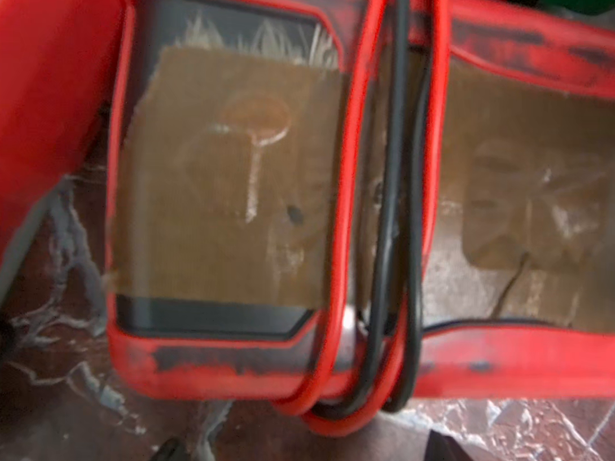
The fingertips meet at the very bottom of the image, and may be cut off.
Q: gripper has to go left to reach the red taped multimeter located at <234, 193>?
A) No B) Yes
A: B)
